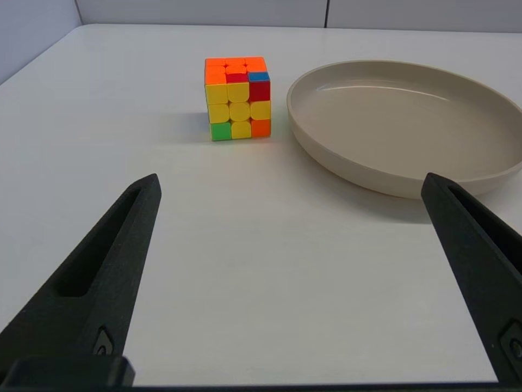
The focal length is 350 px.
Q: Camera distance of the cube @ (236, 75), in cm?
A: Roughly 29.9 centimetres
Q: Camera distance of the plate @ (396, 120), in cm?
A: Roughly 34.7 centimetres
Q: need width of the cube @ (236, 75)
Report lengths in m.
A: Roughly 0.055 metres
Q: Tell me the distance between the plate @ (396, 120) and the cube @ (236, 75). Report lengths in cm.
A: Roughly 16.3 centimetres
